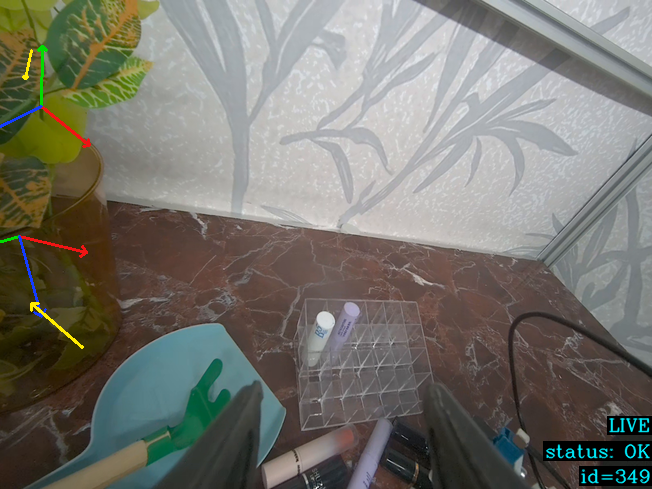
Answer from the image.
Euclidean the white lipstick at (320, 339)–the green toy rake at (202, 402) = 11.9 cm
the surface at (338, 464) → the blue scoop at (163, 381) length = 18.0 cm
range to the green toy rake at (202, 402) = 25.9 cm
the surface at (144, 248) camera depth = 38.1 cm
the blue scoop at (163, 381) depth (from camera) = 27.3 cm
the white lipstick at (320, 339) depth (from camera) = 27.1 cm
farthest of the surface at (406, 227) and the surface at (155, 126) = the surface at (406, 227)
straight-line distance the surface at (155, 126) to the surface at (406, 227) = 48.9 cm
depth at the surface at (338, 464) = 24.8 cm
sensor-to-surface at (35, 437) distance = 22.6 cm
